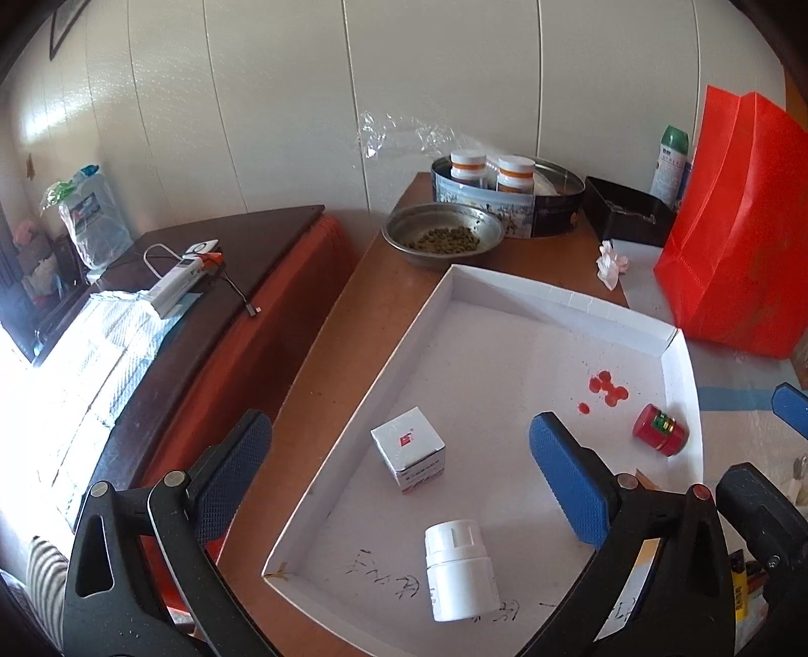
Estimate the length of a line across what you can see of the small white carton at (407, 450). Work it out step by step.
Physical size: about 3.3 cm
Edges: (384, 463), (438, 434)
Apparent size = sqrt((438 - 384)^2 + (463 - 434)^2) = 61 px
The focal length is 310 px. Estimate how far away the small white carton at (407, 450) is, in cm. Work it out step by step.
Depth = focal length * physical size / apparent size = 310 * 3.3 / 61 = 16.8 cm
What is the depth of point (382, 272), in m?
0.358
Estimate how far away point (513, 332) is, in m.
0.281
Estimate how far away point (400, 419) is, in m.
0.176
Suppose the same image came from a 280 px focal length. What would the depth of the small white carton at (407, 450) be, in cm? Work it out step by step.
Depth = focal length * physical size / apparent size = 280 * 3.3 / 61 = 15.1 cm
